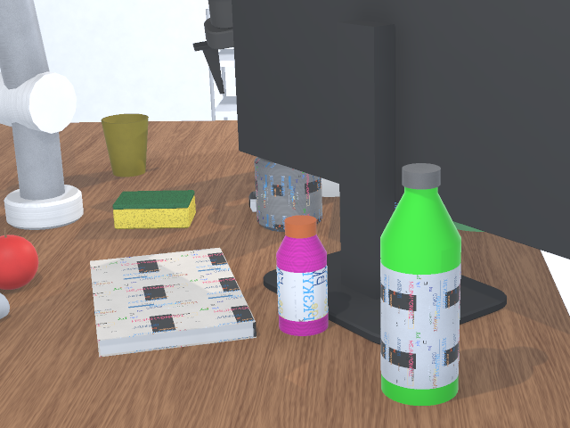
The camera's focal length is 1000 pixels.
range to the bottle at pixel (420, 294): 0.78 m
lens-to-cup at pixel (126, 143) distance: 1.49 m
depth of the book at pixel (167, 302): 0.99 m
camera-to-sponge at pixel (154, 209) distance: 1.26 m
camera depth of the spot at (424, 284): 0.78 m
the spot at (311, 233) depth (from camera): 0.93 m
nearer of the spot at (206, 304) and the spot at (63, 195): the spot at (206, 304)
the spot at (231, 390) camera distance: 0.84 m
